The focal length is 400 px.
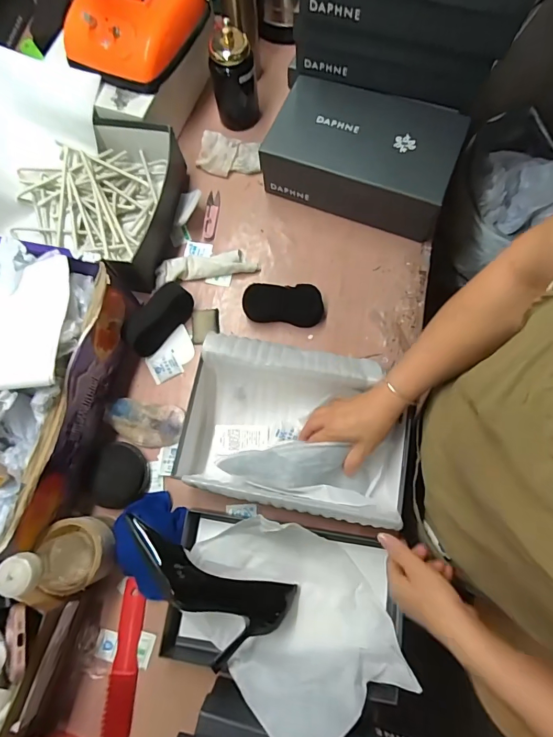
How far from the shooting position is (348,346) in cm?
65.0

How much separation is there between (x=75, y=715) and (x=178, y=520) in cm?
31.1

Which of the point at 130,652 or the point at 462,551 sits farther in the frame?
the point at 130,652

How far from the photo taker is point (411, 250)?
688 millimetres

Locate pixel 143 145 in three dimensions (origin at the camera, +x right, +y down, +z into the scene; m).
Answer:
(-0.231, -0.387, 0.695)

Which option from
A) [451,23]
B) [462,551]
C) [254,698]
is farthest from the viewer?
[451,23]

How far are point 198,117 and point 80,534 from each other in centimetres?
74.3

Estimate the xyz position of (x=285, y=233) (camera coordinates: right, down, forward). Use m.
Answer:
(0.016, -0.239, 0.709)

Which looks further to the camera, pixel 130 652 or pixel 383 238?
pixel 383 238

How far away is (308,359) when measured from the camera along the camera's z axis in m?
0.56

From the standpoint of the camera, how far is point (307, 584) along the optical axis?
0.56m

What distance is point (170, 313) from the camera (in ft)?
2.12

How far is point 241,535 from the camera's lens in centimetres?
55.6

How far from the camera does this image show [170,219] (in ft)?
2.34

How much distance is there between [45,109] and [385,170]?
563 mm

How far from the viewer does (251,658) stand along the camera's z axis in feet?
1.65

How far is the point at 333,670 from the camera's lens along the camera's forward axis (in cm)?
48.4

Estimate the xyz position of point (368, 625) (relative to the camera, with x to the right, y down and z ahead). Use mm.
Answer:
(123, 343, 532)

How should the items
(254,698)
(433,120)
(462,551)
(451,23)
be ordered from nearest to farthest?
(462,551) → (254,698) → (451,23) → (433,120)

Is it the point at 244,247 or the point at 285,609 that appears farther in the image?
the point at 244,247

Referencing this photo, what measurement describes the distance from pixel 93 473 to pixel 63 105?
1.959 ft

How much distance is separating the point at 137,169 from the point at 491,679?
2.785ft

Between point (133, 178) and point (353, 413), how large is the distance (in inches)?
21.83
